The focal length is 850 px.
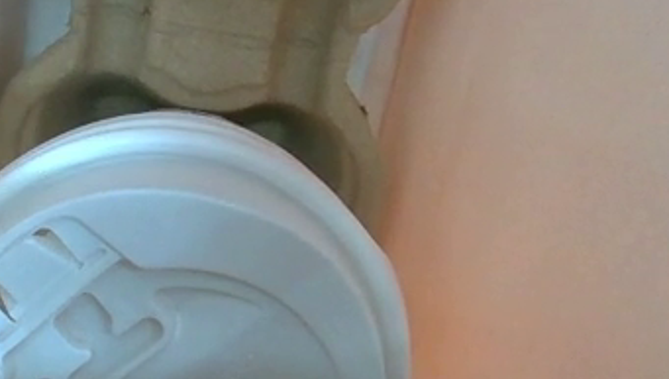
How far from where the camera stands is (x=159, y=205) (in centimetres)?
12.2

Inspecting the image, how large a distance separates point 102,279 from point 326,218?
0.035 m

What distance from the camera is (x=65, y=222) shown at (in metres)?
0.121

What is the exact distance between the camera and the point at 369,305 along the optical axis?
134 mm

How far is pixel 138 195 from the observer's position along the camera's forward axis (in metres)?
0.121

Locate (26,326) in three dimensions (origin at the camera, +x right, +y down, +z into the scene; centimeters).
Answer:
(-4.7, 2.1, 12.4)

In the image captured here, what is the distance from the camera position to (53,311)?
125 millimetres

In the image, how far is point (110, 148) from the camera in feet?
0.414

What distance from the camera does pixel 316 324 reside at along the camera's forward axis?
130 millimetres

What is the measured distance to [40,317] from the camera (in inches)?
4.89

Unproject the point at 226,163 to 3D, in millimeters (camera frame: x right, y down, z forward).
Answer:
(-16, -4, 128)

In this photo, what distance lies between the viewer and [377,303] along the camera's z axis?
0.137 meters

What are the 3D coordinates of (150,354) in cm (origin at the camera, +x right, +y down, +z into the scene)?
(-2.9, 2.6, 12.8)
